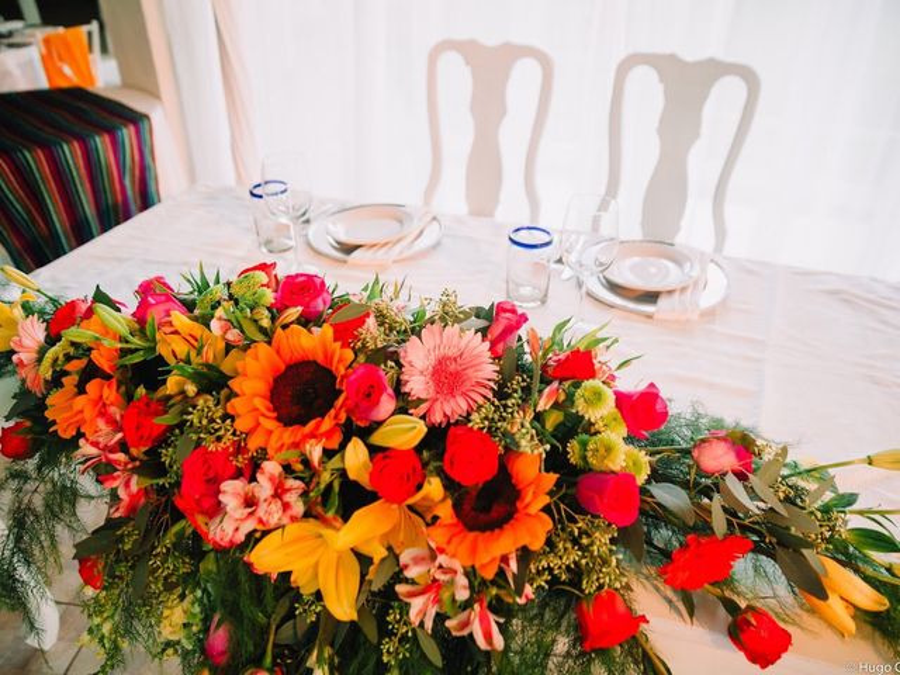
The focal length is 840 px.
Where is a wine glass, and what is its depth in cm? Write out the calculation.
Location: (588, 242)
Edge pixels: (577, 332), (595, 194)
Span in pixels = √((595 - 577)² + (332 - 194)²) = 139 px
Real span ≈ 21.7 cm
Depth = focal length · real span / span in pixels = 840 · 21.7 / 139 = 131.1 cm
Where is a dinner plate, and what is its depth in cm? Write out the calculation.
Location: (650, 298)
Edge pixels: (592, 297), (727, 287)
Span in pixels = √((727 - 592)² + (297 - 287)²) = 135 px
Real span ≈ 23.1 cm
Depth = focal length · real span / span in pixels = 840 · 23.1 / 135 = 143.7 cm
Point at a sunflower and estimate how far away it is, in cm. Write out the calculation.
Location: (291, 391)
Edge pixels: (255, 449), (329, 326)
Span in pixels = √((329 - 255)² + (449 - 326)²) = 144 px
Real span ≈ 14.6 cm
Depth = focal length · real span / span in pixels = 840 · 14.6 / 144 = 85.2 cm
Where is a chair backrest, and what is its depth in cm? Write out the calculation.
Location: (678, 137)
Edge pixels: (665, 239), (688, 61)
Span in pixels = √((688 - 665)² + (239 - 61)²) = 179 px
Real span ≈ 42.2 cm
Depth = focal length · real span / span in pixels = 840 · 42.2 / 179 = 198.0 cm
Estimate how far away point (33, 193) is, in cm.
206.9
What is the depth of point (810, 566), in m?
0.840
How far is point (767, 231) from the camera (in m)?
2.707
